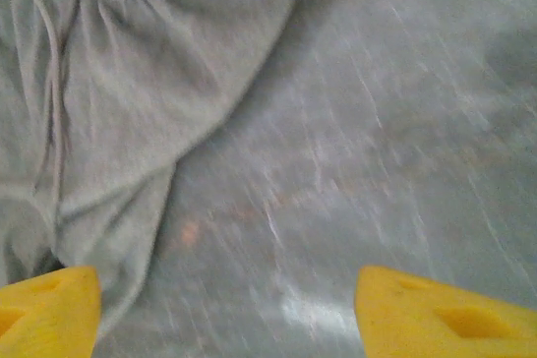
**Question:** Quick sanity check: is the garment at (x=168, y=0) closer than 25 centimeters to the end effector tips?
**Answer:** Yes.

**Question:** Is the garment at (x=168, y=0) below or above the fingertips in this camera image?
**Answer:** Above.

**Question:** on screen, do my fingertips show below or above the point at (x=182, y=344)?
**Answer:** Above.

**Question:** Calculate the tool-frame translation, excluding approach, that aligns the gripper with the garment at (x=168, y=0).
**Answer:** Left: 2.8 centimeters, up: 5.2 centimeters.

